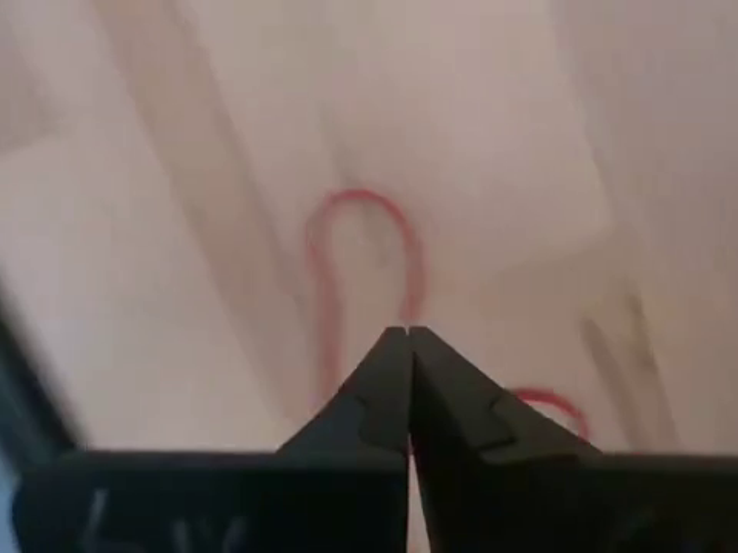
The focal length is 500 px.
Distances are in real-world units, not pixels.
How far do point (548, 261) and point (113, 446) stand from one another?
0.153m

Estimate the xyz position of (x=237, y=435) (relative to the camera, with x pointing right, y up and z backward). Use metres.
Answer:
(-0.044, -0.053, -0.164)

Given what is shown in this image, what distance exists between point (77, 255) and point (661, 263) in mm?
176

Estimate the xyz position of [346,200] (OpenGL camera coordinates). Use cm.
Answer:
(-0.7, 2.2, -14.5)

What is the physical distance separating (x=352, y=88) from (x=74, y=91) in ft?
0.261

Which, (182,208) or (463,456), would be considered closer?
(463,456)

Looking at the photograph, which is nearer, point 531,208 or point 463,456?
point 463,456

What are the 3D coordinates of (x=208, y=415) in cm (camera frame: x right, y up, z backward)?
(-5.3, -4.6, -16.3)

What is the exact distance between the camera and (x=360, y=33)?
0.134m

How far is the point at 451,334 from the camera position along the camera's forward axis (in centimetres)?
15.5

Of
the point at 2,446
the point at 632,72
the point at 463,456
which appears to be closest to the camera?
the point at 463,456

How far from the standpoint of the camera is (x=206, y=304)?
0.153 metres

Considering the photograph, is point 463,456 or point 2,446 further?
point 2,446

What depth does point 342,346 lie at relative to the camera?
0.512ft

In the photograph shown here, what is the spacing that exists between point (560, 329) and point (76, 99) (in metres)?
0.158

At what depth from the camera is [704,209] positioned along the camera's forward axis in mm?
144

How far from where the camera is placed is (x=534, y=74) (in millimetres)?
136

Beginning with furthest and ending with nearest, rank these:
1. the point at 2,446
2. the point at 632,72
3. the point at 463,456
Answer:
the point at 2,446, the point at 632,72, the point at 463,456

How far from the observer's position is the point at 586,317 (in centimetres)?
15.3

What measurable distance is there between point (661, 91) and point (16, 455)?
0.752 ft

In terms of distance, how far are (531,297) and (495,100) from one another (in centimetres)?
5.8

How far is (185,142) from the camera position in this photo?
0.142 meters

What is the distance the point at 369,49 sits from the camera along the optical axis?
135mm
